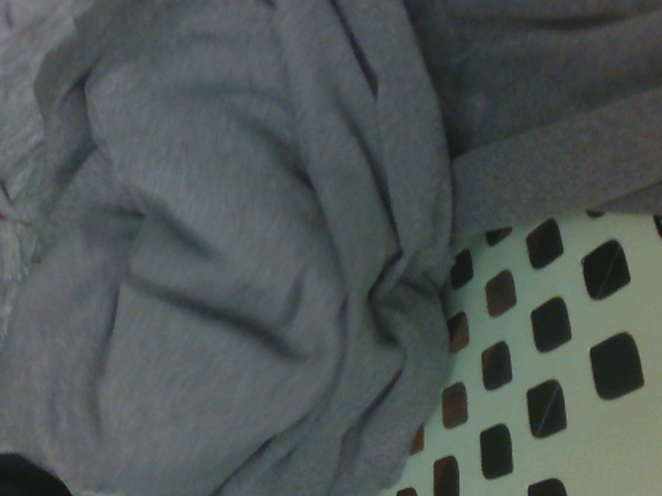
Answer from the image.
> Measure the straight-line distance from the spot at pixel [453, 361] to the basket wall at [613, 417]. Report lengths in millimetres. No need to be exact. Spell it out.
one hundred four millimetres
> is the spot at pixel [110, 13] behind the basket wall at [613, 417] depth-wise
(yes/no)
yes
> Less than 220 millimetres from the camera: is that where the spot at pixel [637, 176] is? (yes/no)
no
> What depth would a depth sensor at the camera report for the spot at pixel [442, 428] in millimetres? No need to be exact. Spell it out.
four hundred forty millimetres
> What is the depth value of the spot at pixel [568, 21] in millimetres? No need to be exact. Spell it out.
three hundred ninety-four millimetres
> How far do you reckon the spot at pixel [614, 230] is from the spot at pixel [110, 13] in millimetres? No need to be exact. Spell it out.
two hundred sixty-five millimetres
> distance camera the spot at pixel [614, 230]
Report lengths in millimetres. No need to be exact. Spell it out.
three hundred eighty-one millimetres
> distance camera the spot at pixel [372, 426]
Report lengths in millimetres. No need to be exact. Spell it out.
four hundred thirty-seven millimetres
